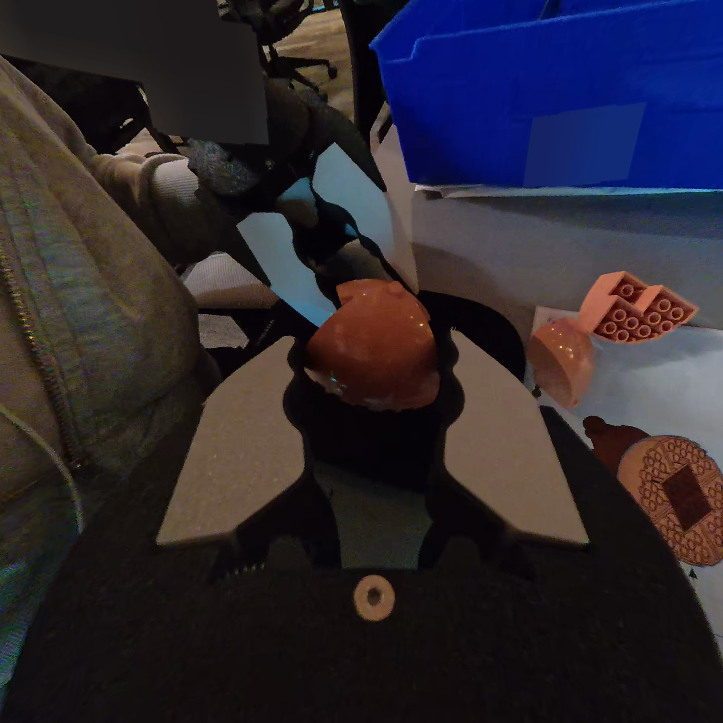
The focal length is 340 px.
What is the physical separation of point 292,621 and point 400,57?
1.120ft

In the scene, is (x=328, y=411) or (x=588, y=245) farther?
(x=588, y=245)

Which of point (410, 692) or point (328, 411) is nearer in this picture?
point (410, 692)

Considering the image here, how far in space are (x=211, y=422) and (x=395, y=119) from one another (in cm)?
27.9

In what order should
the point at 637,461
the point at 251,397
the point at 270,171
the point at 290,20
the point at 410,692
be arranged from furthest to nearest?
the point at 290,20 > the point at 270,171 > the point at 637,461 > the point at 251,397 > the point at 410,692

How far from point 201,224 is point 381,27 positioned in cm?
71.4

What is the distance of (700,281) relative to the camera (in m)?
0.198

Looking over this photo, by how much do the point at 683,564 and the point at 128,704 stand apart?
7.54 inches

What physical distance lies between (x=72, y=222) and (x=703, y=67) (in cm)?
34.5

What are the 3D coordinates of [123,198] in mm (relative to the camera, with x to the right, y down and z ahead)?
(-194, -133, 288)

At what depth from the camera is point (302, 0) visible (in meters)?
1.994

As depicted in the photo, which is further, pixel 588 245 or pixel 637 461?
pixel 588 245

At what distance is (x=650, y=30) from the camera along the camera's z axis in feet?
0.559

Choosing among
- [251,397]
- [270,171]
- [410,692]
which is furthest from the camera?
[270,171]

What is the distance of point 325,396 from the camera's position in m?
0.209

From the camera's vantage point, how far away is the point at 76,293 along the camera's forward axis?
0.175 metres

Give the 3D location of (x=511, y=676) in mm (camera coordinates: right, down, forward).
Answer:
(19, 39, 41)

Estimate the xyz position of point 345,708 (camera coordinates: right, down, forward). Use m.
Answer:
(-0.002, 0.041, 0.040)

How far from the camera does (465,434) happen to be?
80mm

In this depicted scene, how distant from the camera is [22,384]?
0.510 ft

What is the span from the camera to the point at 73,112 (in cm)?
143.3

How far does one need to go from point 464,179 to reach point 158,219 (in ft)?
0.856

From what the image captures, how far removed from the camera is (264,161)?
0.623 feet
